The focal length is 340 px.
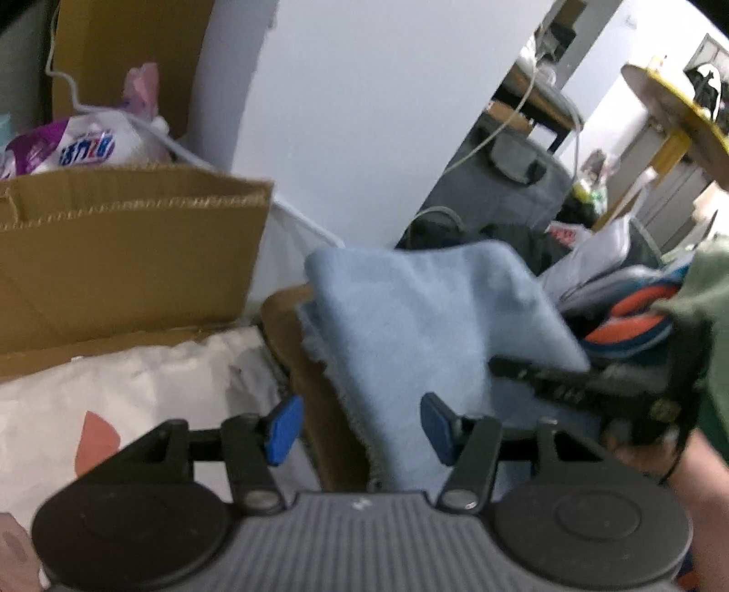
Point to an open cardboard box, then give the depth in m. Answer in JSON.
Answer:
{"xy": [123, 246], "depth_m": 0.204}

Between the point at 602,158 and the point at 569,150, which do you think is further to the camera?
the point at 602,158

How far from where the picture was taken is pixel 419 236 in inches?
18.49

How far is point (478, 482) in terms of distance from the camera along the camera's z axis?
62mm

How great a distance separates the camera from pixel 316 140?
0.269m

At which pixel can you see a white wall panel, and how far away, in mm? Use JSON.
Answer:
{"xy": [364, 113], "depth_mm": 264}

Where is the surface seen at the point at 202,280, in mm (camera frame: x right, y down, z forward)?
(-141, -32, 276)

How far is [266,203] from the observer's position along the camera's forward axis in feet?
0.695

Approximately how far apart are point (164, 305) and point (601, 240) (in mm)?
543

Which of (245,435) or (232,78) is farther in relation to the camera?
(232,78)

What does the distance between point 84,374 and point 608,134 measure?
235.2 cm

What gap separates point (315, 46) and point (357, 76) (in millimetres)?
49

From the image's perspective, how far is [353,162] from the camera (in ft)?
1.010

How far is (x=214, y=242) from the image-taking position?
9.16 inches

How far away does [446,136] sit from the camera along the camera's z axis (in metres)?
0.326

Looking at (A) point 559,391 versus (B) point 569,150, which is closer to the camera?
(A) point 559,391

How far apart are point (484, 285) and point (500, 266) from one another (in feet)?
0.085

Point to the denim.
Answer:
[423, 318]

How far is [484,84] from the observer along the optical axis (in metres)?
0.278

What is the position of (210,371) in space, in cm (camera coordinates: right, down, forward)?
(-16.0, 5.8, 33.1)
